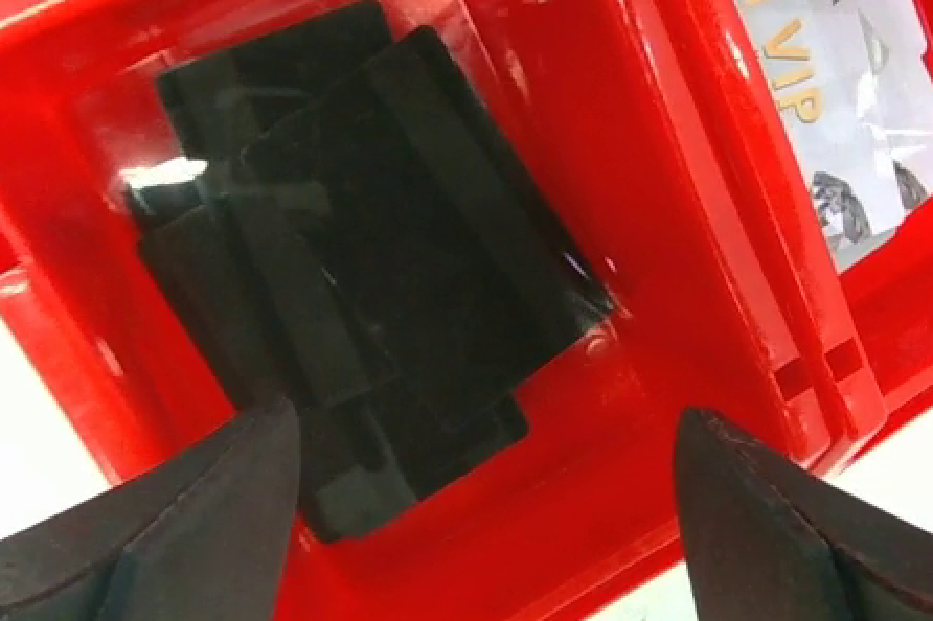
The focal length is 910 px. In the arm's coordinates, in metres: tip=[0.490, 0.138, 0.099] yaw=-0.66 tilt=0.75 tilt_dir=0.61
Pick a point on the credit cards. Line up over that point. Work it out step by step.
Credit cards: pixel (365, 258)
Where the gripper would land: (404, 335)
Offset right in the image ≈ -0.010 m
Offset up in the image ≈ 0.019 m
Image right, in the arm's axes = (cos(yaw), sin(yaw)) = (cos(-0.66), sin(-0.66)) = (0.790, -0.613)
Image up, in the arm's axes = (-sin(yaw), cos(yaw)) = (0.613, 0.790)
Move = offset right * image right + offset up * image up = -0.010 * (0.790, -0.613) + 0.019 * (0.613, 0.790) = (0.004, 0.021) m
Goal = tip + move = (0.490, 0.138) + (0.004, 0.021) = (0.494, 0.159) m
Distance to move = sqrt(0.004^2 + 0.021^2) = 0.021 m
Lined up before moving (within 0.02 m)? 0.021 >= 0.02, so no
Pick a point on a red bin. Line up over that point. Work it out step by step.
Red bin: pixel (668, 289)
Where the gripper would land: (404, 335)
Offset right in the image ≈ 0.052 m
Offset up in the image ≈ 0.015 m
Image right, in the arm's axes = (cos(yaw), sin(yaw)) = (cos(-0.66), sin(-0.66)) = (0.790, -0.613)
Image up, in the arm's axes = (-sin(yaw), cos(yaw)) = (0.613, 0.790)
Move = offset right * image right + offset up * image up = 0.052 * (0.790, -0.613) + 0.015 * (0.613, 0.790) = (0.050, -0.020) m
Goal = tip + move = (0.490, 0.138) + (0.050, -0.020) = (0.540, 0.118) m
Distance to move = sqrt(0.050^2 + (-0.020)^2) = 0.054 m
Lined up before moving (within 0.02 m)? 0.054 >= 0.02, so no
